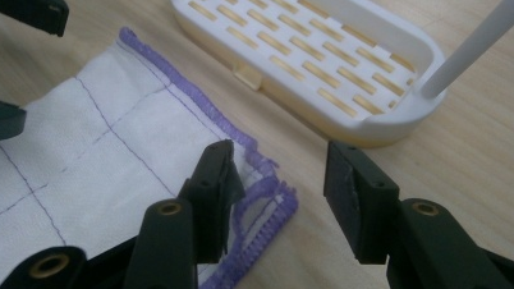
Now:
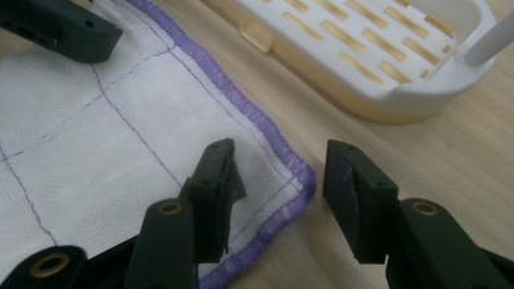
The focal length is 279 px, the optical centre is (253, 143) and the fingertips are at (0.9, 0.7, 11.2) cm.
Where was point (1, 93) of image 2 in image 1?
[26, 135]
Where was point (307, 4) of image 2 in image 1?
[290, 48]
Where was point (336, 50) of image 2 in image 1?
[316, 87]
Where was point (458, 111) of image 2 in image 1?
[424, 134]
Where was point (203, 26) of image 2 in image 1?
[201, 68]
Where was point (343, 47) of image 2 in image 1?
[322, 84]
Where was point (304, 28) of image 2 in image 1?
[288, 69]
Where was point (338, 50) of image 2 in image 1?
[317, 87]
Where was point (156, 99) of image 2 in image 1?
[157, 130]
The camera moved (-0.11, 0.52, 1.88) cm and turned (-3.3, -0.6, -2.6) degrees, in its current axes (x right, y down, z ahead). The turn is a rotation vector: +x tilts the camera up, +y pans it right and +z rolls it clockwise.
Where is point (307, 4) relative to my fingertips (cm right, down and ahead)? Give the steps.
Match in image 1: (290, 48)
Lens distortion: small
With the camera's turn undone = (290, 48) rotated by (3.3, 0.6, 2.6) degrees = (299, 31)
Disparity in y = 31 - 4 = 27 px
Pixels from centre = 31 - 143 = -112 px
Depth = (focal length · move down - pixels from centre · move ahead) / disparity = (279 · 0.52 - (-112) · 1.88) / 27 = (145.08 - (-210.56)) / 27 = 355.64 / 27 = 13.2 cm
Right of the camera = (x - centre x) · depth / focal length = (307 - 253) · 13.2 / 279 = 2.6 cm
Down from the camera = (y - centre y) · depth / focal length = (4 - 143) · 13.2 / 279 = -6.6 cm
Offset = (right, down, depth) - fingertips = (2.6, -6.6, 13.2) - (0.9, 0.7, 11.2) = (1.7, -7.3, 2.0) cm
Between the fingers? no
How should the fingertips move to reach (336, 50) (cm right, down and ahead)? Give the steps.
Match in image 1: (316, 87)
Lens distortion: small
With the camera's turn undone = (316, 87) rotated by (3.3, 0.6, 2.6) degrees = (323, 73)
Disparity in y = 73 - 50 = 23 px
Pixels from centre = 73 - 143 = -70 px
Depth = (focal length · move down - pixels from centre · move ahead) / disparity = (279 · 0.52 - (-70) · 1.88) / 23 = (145.08 - (-131.6)) / 23 = 276.68 / 23 = 12.0 cm
Right of the camera = (x - centre x) · depth / focal length = (336 - 253) · 12.0 / 279 = 3.6 cm
Down from the camera = (y - centre y) · depth / focal length = (50 - 143) · 12.0 / 279 = -4.0 cm
Offset = (right, down, depth) - fingertips = (3.6, -4.0, 12.0) - (0.9, 0.7, 11.2) = (2.7, -4.7, 0.8) cm
Between the fingers? no
